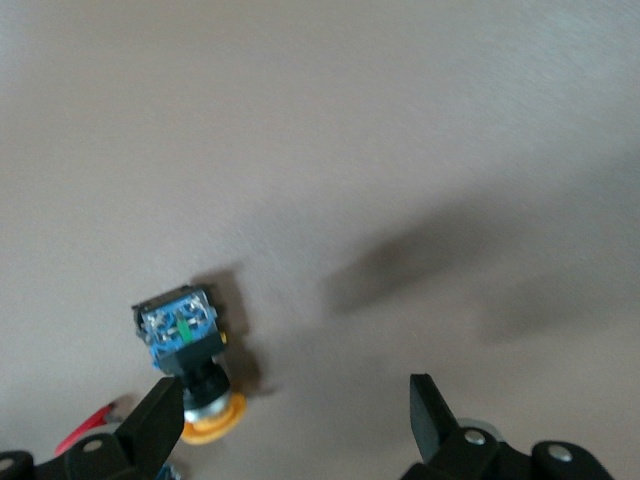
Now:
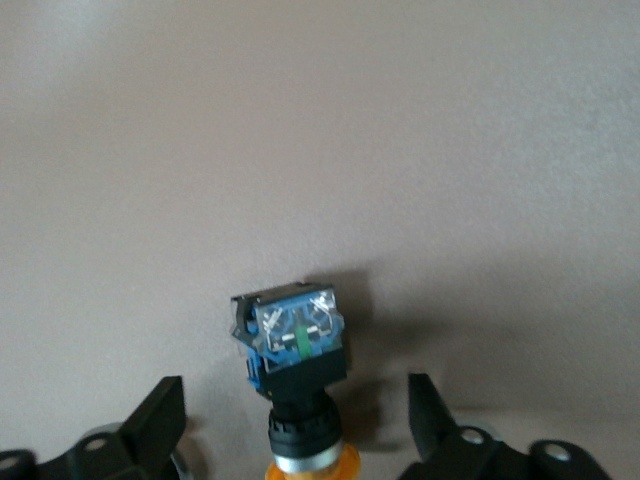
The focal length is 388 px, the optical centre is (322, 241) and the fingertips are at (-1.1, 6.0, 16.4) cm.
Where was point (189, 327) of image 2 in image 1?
[114, 327]
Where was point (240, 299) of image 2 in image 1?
[136, 307]
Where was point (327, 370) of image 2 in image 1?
[208, 347]
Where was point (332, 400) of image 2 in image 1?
[219, 366]
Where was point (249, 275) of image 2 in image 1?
[150, 282]
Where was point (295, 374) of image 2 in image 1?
[182, 355]
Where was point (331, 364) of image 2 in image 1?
[210, 343]
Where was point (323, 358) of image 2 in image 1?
[203, 340]
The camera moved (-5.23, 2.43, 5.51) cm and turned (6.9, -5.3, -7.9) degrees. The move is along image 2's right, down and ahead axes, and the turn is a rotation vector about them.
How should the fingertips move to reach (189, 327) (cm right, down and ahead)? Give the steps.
Match in image 1: (114, 327)
Lens distortion: small
With the camera's turn undone = (114, 327) rotated by (-6.9, 5.3, 7.9) degrees = (140, 345)
Parallax in x = 140 − 189 = -49 px
Pixels from centre = 140 − 322 = -182 px
Depth = (focal length × move right − pixels from centre × move ahead) ÷ parallax = (388 × (-5.23) − (-182) × 5.51) ÷ (-49) = (-2029.24 − (-1002.82)) ÷ (-49) = -1026.42 ÷ (-49) = 20.9 cm
Right of the camera = (x − centre x) × depth ÷ focal length = (189 − 322) × 20.9 ÷ 388 = -7.2 cm
Down from the camera = (y − centre y) × depth ÷ focal length = (327 − 241) × 20.9 ÷ 388 = 4.6 cm
Offset = (right, down, depth) − fingertips = (-7.2, 4.6, 20.9) − (-1.1, 6.0, 16.4) = (-6.1, -1.4, 4.5) cm
Is that point where the fingertips would close? no
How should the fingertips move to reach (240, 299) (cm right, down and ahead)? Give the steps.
Match in image 1: (136, 307)
Lens distortion: small
With the camera's turn undone = (136, 307) rotated by (-6.9, 5.3, 7.9) degrees = (164, 329)
Parallax in x = 164 − 240 = -76 px
Pixels from centre = 164 − 322 = -158 px
Depth = (focal length × move right − pixels from centre × move ahead) ÷ parallax = (388 × (-5.23) − (-158) × 5.51) ÷ (-76) = (-2029.24 − (-870.58)) ÷ (-76) = -1158.66 ÷ (-76) = 15.2 cm
Right of the camera = (x − centre x) × depth ÷ focal length = (240 − 322) × 15.2 ÷ 388 = -3.2 cm
Down from the camera = (y − centre y) × depth ÷ focal length = (299 − 241) × 15.2 ÷ 388 = 2.3 cm
Offset = (right, down, depth) − fingertips = (-3.2, 2.3, 15.2) − (-1.1, 6.0, 16.4) = (-2.1, -3.7, -1.2) cm
Is that point where the fingertips would close? no
